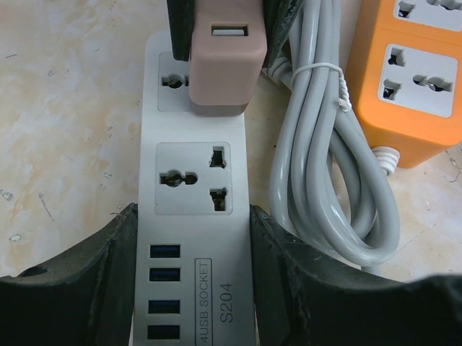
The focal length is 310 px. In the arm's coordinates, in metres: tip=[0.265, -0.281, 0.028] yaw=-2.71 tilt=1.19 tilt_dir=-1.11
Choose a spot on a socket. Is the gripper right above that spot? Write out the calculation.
Socket: at (193, 277)
Going straight down, the gripper lands at: (194, 213)
Gap right in the picture ~ 0.001 m
Gap up in the picture ~ -0.029 m
Picture right, in the arm's axes = (cos(yaw), sin(yaw)) = (cos(-2.71), sin(-2.71)) = (-0.908, -0.418)
Picture up, in the arm's axes = (-sin(yaw), cos(yaw)) = (0.418, -0.908)
Move = gap right * picture right + gap up * picture up = 0.001 * (-0.908, -0.418) + (-0.029) * (0.418, -0.908) = (-0.013, 0.026) m
Goal = tip + move = (0.265, -0.281) + (-0.013, 0.026) = (0.252, -0.255) m
Length of the move = sqrt((-0.013)**2 + 0.026**2) = 0.029 m
Lined up (within 0.02 m)? 0.029 >= 0.02, so no
